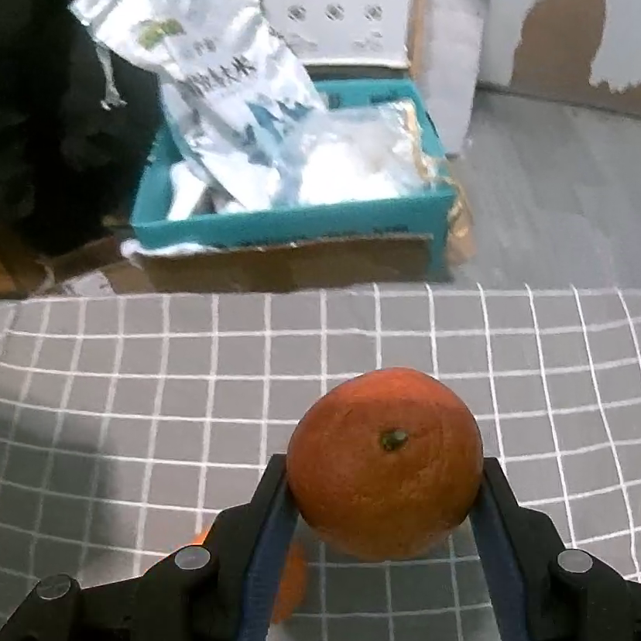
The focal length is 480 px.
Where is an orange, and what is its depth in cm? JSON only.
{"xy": [384, 459], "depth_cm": 9.1}
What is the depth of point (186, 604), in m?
0.062
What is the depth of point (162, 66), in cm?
39.1
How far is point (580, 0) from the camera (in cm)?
110.1
